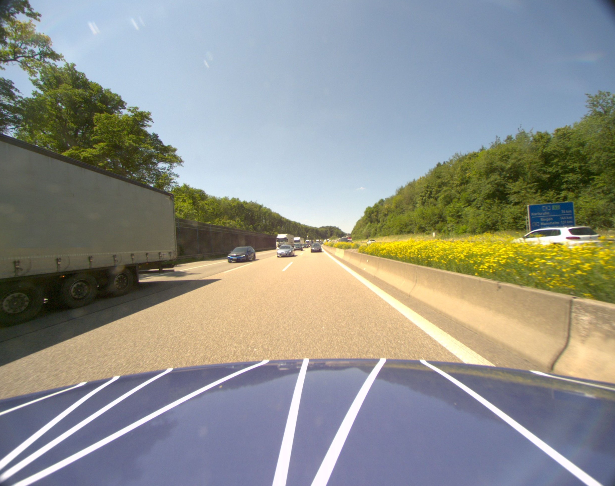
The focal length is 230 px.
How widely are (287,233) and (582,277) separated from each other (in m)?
54.5

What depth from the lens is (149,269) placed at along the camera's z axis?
948cm

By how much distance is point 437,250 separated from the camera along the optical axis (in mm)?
6153

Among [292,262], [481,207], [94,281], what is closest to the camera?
[94,281]

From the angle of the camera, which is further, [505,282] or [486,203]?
[486,203]

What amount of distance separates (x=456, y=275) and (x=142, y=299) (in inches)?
360

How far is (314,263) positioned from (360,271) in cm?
617

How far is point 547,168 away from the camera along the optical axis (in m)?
36.6

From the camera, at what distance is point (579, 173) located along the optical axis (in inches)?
1325

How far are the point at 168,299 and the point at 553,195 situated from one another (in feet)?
175

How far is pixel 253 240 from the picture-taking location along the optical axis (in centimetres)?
5495

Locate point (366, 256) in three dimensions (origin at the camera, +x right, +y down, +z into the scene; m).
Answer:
(3.10, 0.74, 11.86)

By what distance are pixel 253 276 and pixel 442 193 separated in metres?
57.9

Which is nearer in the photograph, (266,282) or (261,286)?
(261,286)

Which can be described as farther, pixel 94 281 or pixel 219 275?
pixel 219 275

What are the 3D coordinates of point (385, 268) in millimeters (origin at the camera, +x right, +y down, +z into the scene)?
(2915, 968, 8475)

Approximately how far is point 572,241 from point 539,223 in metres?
15.6

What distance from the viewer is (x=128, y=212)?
25.8 feet

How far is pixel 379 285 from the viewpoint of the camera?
8.24 meters

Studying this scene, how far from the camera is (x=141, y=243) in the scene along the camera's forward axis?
8.37 metres

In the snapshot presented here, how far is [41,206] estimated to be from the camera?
17.5 feet

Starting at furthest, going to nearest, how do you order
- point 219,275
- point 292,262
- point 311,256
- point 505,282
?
point 311,256
point 292,262
point 219,275
point 505,282

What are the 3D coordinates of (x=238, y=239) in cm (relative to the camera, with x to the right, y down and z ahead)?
(-1368, -76, 4507)
